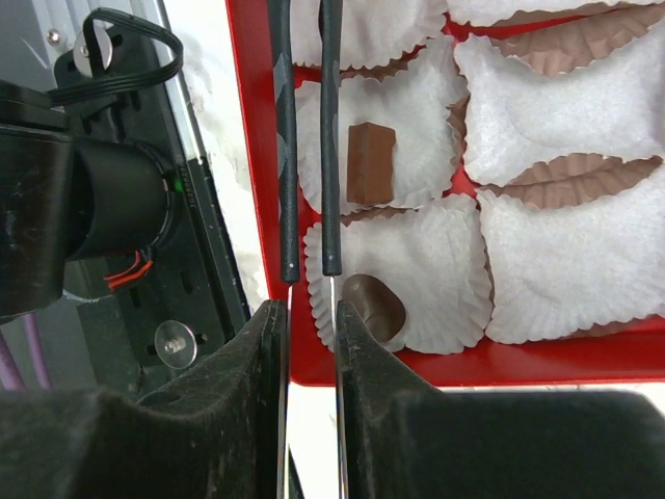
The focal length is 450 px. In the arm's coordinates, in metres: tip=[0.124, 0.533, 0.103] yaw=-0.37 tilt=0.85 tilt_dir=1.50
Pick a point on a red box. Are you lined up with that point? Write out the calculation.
Red box: at (560, 359)
Where the gripper would land if lowered straight down: (364, 282)
Offset right in the picture ~ 0.081 m
Offset up in the picture ~ -0.023 m
Picture right, in the arm's axes = (cos(yaw), sin(yaw)) = (cos(-0.37), sin(-0.37)) = (0.932, -0.362)
Picture up, in the arm's axes = (-sin(yaw), cos(yaw)) = (0.362, 0.932)
Move = offset right * picture right + offset up * picture up = 0.081 * (0.932, -0.362) + (-0.023) * (0.362, 0.932) = (0.067, -0.051) m
Goal = tip + move = (0.124, 0.533) + (0.067, -0.051) = (0.191, 0.482) m
Distance to move = sqrt(0.067**2 + (-0.051)**2) = 0.084 m
Lined up (within 0.02 m)? 0.084 >= 0.02, so no
